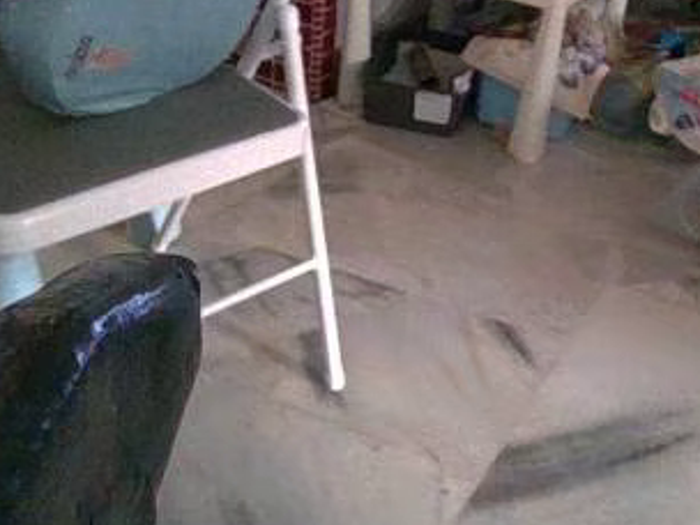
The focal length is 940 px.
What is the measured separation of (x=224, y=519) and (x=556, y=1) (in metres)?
1.073

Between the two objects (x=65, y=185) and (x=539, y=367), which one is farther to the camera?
(x=539, y=367)

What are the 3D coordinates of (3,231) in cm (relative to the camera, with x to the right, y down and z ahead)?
(-30.9, -2.8, 85.9)

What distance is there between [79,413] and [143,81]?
97.3cm

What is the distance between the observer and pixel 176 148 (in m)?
0.973

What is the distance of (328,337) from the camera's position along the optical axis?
1.212 metres

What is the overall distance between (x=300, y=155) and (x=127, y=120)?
195mm

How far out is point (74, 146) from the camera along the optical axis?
3.125ft

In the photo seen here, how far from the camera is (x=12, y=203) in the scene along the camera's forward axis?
2.850 ft

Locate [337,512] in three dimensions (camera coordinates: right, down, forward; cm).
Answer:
(-1.2, 28.7, 108.5)

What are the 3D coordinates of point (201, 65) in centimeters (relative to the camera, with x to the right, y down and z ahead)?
(-16.4, -22.0, 105.0)

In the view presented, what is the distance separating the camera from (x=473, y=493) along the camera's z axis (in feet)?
3.647

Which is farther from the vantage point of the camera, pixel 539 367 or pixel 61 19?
pixel 539 367

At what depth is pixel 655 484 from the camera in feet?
3.722

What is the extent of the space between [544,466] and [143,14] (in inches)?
27.75

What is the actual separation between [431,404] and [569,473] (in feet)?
0.664

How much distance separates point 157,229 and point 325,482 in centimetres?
56.6

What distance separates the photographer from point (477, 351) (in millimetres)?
1330

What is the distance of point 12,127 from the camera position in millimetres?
964

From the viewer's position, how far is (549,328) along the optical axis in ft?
4.516
